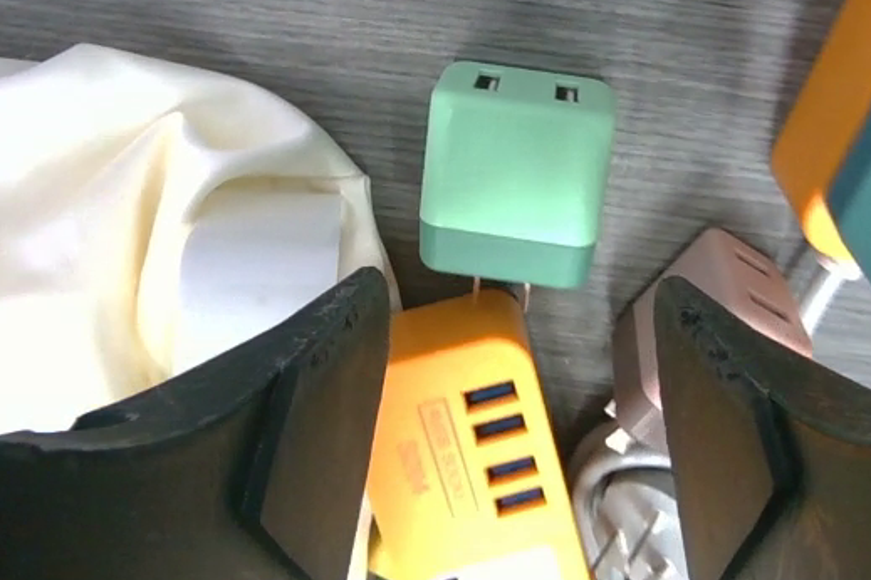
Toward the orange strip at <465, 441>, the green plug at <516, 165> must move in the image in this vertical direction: down.
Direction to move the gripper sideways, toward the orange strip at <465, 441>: left.
